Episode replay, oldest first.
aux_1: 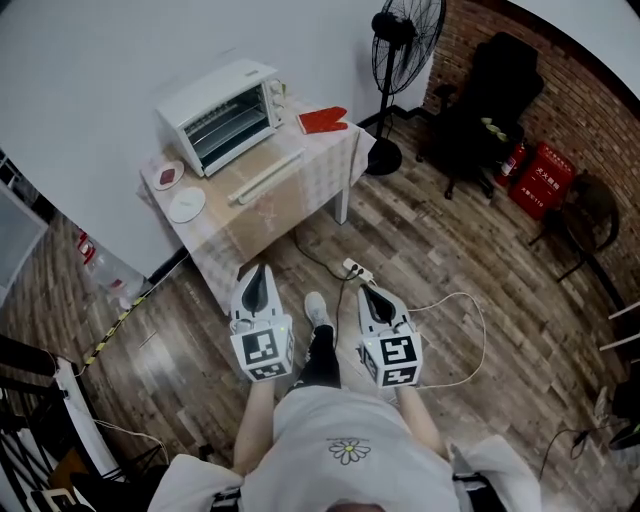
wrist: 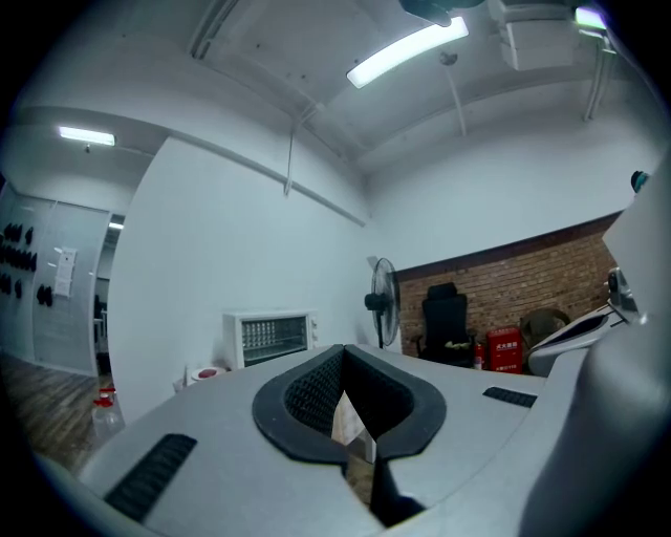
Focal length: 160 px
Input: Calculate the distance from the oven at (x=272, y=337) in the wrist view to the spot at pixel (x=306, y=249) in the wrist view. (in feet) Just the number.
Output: 2.5
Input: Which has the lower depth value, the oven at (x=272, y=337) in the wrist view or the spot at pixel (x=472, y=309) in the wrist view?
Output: oven at (x=272, y=337) in the wrist view
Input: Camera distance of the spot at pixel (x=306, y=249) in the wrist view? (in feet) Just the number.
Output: 4.4
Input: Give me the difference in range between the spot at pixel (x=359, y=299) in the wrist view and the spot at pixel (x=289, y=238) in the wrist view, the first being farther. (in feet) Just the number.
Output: 1.8
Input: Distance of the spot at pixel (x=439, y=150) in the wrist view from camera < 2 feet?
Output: No
